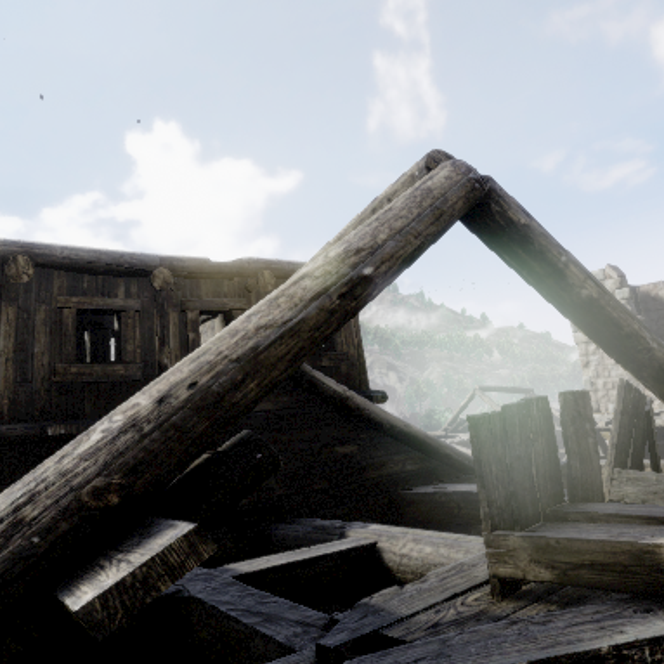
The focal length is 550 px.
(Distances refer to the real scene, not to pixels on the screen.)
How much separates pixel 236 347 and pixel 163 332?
307 inches

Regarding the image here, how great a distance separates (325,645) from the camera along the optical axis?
265cm

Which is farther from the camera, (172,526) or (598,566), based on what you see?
(598,566)

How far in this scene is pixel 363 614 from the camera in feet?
9.76

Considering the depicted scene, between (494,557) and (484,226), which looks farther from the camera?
(484,226)

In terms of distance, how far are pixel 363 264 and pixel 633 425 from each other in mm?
2469

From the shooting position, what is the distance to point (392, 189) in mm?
4880

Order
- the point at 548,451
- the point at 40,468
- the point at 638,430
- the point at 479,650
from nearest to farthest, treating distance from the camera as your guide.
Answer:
the point at 479,650 < the point at 40,468 < the point at 548,451 < the point at 638,430

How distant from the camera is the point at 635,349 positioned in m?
5.11

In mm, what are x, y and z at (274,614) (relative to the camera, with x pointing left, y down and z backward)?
(327, 1662, -3509)

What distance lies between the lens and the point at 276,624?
10.8ft

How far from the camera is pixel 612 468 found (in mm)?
3921

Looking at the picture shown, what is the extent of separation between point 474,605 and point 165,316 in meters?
8.49

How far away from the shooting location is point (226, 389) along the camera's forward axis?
272 centimetres

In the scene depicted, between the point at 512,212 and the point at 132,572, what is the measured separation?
3.75 metres

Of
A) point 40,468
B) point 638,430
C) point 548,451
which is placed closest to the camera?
point 40,468

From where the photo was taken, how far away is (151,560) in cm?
201

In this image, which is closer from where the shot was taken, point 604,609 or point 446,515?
point 604,609

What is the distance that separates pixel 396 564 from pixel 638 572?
3.05 meters

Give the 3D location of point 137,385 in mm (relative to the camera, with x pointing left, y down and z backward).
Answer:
(3306, 866, -9847)

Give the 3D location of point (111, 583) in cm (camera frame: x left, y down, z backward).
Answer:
(72, 81, -195)

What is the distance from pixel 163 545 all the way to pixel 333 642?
1.08 meters

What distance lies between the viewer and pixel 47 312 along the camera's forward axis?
30.3 feet
